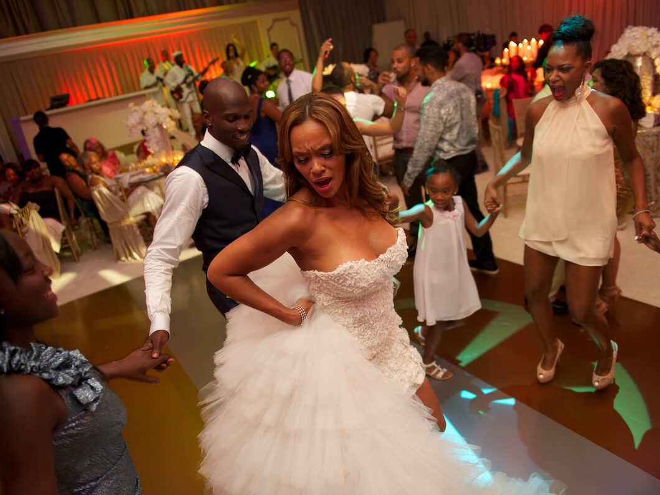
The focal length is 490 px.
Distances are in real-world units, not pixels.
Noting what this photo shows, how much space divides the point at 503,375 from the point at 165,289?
6.72ft

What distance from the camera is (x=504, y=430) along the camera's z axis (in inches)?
101

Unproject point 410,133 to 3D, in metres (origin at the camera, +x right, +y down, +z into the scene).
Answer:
(0.72, -1.02, 4.42)

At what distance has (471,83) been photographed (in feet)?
25.6

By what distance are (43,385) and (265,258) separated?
78cm

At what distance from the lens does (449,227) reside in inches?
116

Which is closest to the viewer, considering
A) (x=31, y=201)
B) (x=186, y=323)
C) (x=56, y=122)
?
(x=186, y=323)

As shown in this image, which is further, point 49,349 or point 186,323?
point 186,323

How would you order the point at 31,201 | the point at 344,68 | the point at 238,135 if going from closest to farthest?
the point at 238,135 → the point at 344,68 → the point at 31,201

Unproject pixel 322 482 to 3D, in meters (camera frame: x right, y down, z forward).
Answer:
(-0.02, 0.69, 1.46)

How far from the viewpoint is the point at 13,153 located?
11.2 m

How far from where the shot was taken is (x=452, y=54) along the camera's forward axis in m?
10.2

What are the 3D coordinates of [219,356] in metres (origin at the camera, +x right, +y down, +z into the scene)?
(-0.40, 0.40, 1.79)

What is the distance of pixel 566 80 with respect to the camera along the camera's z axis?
2329mm

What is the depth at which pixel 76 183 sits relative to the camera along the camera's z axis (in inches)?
249

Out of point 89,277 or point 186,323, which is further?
point 89,277

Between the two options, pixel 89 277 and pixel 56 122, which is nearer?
pixel 89 277

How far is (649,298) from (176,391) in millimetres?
3368

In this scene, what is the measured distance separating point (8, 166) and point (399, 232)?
721 cm

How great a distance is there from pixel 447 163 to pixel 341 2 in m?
13.0

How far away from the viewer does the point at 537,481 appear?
74.1 inches

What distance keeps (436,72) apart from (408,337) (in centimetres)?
275

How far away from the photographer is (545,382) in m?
2.83
